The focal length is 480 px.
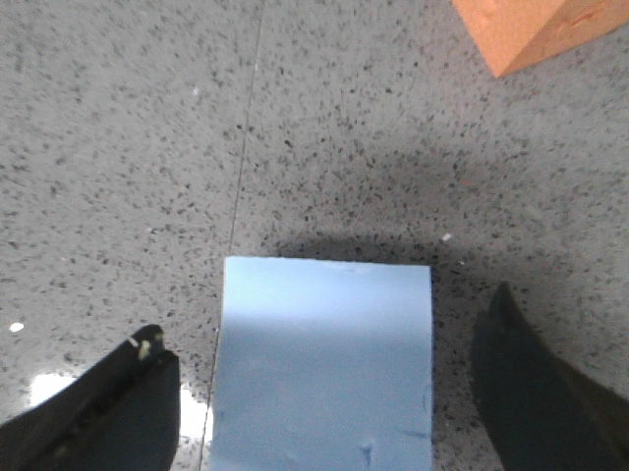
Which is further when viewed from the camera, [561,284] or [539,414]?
[561,284]

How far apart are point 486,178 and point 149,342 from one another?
15.7 centimetres

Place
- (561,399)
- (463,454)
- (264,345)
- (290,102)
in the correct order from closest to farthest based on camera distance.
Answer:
(561,399) < (264,345) < (463,454) < (290,102)

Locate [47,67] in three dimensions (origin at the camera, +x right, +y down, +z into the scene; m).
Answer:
(-0.114, -0.068, 0.212)

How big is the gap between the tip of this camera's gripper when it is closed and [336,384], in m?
0.02

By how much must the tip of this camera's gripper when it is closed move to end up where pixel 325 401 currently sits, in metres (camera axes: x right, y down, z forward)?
(0.001, 0.016, 0.015)

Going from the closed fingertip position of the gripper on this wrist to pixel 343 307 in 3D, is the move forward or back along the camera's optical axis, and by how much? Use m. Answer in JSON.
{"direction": "forward", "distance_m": 0.020}

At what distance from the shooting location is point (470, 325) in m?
0.20

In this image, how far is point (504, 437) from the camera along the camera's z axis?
98 mm

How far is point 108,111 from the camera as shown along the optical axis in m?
0.21

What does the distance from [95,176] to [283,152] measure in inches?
3.10

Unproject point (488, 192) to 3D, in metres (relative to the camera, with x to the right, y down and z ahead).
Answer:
(0.075, -0.013, 0.205)

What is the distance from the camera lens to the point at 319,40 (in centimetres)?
21.6

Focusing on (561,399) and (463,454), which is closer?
(561,399)

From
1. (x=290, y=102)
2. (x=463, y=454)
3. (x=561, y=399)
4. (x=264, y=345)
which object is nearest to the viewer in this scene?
(x=561, y=399)

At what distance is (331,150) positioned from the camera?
0.21 meters

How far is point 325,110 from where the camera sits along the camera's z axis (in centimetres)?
21.0

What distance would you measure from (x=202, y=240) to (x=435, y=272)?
96 mm

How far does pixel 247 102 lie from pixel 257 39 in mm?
30

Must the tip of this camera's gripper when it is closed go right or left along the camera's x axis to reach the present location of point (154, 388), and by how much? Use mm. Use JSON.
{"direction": "left", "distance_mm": 36}

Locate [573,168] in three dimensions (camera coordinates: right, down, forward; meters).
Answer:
(0.111, -0.024, 0.207)

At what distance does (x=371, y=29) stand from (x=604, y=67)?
105mm

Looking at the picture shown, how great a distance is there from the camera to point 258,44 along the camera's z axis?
215 mm

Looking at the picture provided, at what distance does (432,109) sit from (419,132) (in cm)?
1.2

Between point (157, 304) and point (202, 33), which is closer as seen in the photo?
point (157, 304)

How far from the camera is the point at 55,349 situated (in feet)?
0.62

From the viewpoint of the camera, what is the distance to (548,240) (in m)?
0.20
